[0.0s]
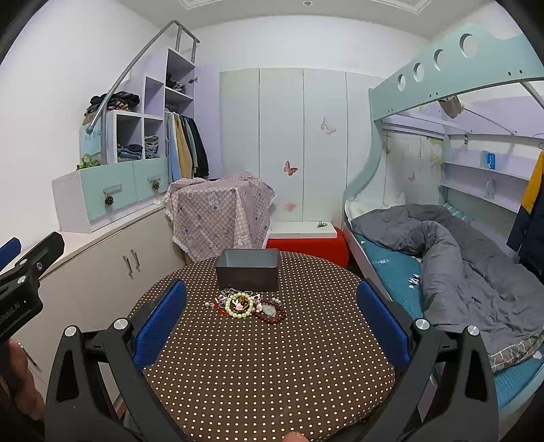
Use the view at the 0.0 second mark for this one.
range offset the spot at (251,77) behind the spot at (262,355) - 1.27 metres
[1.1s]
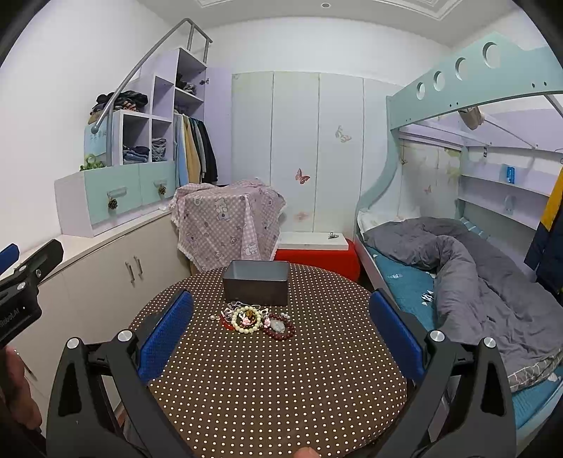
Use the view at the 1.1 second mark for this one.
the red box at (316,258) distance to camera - 1.62 metres
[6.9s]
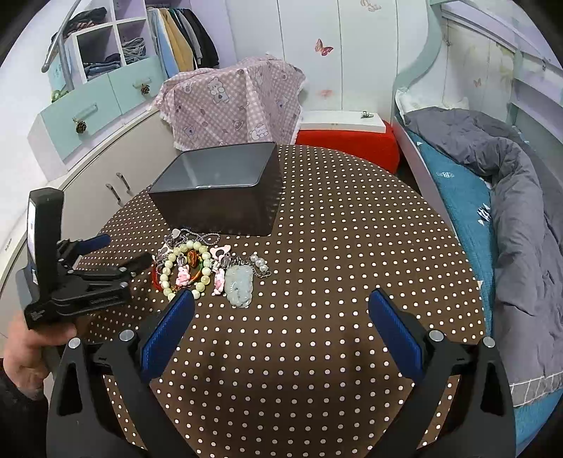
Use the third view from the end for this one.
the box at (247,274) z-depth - 0.45 metres
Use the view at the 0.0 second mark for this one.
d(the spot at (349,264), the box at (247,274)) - 1.51 metres
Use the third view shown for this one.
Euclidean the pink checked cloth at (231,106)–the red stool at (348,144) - 0.75 metres
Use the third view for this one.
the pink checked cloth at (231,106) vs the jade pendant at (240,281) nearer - the jade pendant
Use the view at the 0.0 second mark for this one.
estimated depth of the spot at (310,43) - 1.41 metres
